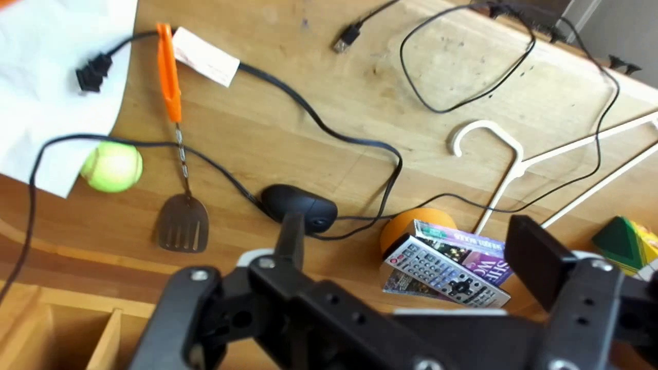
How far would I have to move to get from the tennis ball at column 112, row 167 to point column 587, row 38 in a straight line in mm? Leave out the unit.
1205
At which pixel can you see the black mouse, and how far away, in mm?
column 297, row 203, 499 millimeters
